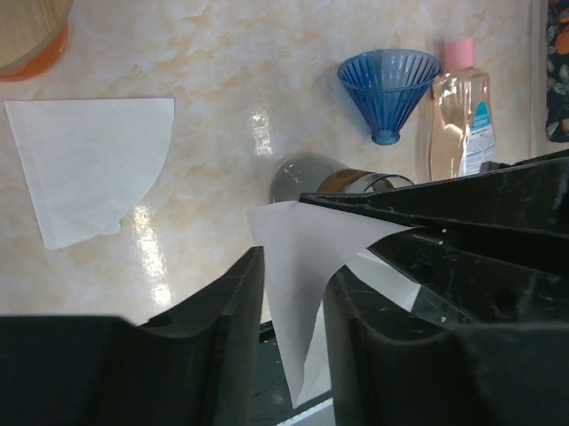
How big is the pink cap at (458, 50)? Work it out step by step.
Physical size: about 3.1 cm
Opposite edges: (458, 40), (460, 69)
Apparent size = sqrt((460 - 458)^2 + (69 - 40)^2) = 29 px
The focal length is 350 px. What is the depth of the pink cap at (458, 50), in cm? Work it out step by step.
Distance = focal length * physical size / apparent size = 350 * 3.1 / 29 = 37.4 cm
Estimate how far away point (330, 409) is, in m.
0.449
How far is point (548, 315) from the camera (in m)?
0.090
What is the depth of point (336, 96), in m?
0.364
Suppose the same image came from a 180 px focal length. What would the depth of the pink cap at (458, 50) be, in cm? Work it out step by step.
Distance = focal length * physical size / apparent size = 180 * 3.1 / 29 = 19.2 cm
